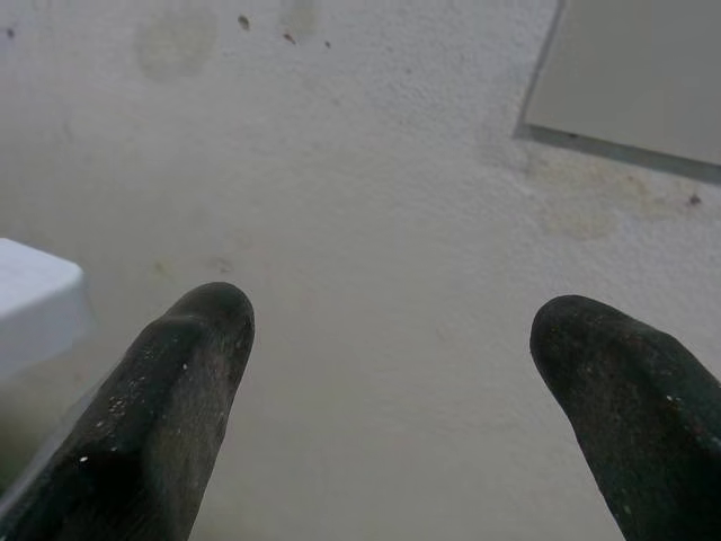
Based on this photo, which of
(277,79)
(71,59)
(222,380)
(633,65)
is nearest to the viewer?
(222,380)

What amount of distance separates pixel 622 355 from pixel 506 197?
199 mm

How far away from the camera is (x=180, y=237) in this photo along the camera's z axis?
0.39 m

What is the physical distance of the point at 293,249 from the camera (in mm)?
342

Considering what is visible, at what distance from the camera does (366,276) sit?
323 millimetres

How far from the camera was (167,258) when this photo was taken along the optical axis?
407 millimetres

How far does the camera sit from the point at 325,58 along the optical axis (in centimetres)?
27.8

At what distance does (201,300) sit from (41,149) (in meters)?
0.45

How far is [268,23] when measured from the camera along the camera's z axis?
0.29 m

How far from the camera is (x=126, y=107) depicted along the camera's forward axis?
36.3 centimetres

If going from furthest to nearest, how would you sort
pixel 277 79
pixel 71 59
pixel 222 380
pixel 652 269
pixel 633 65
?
pixel 71 59 > pixel 277 79 > pixel 652 269 > pixel 633 65 > pixel 222 380

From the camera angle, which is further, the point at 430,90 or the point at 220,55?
the point at 220,55

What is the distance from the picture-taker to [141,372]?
0.212 ft

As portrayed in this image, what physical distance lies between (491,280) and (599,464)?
0.686 ft

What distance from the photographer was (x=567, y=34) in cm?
22.1

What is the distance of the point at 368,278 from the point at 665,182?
0.18 meters

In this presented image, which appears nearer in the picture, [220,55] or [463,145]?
[463,145]

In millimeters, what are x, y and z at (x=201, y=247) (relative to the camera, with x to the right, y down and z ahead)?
(-138, -18, 384)

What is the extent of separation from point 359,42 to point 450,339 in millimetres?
196

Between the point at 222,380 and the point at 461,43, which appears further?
the point at 461,43

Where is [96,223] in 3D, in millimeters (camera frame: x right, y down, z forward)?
(-255, -43, 431)

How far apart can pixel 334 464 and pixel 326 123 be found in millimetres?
295

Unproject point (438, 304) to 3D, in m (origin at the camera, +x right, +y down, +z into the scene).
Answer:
(0.049, 0.024, 0.307)
